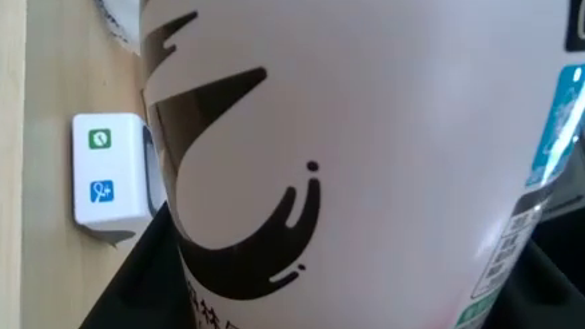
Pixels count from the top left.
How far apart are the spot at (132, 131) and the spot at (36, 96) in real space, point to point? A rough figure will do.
The Euclidean distance from the spot at (132, 131) to the spot at (36, 96) measures 3 in.

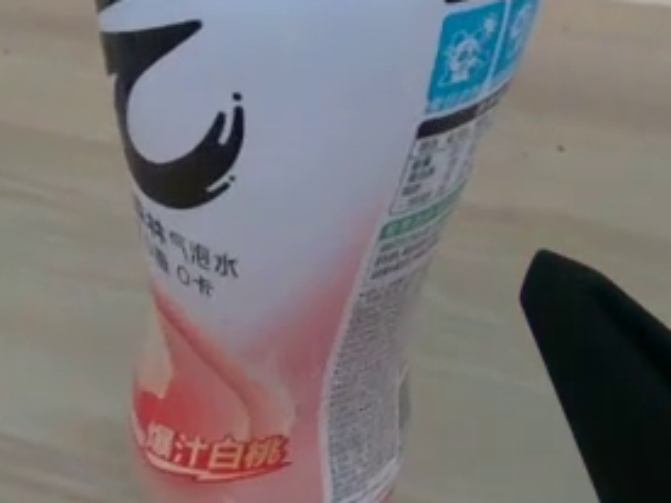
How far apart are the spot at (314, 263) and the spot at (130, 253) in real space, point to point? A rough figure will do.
The Euclidean distance from the spot at (314, 263) to the spot at (130, 253) measures 6 in.

